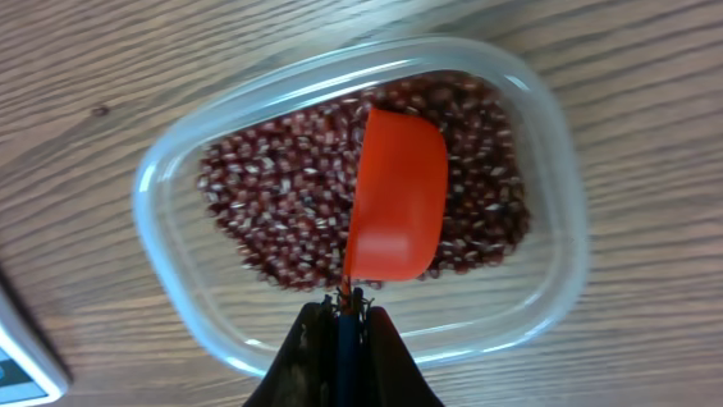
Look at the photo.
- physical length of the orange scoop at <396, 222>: 59 millimeters
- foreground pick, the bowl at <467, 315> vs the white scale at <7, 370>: the bowl
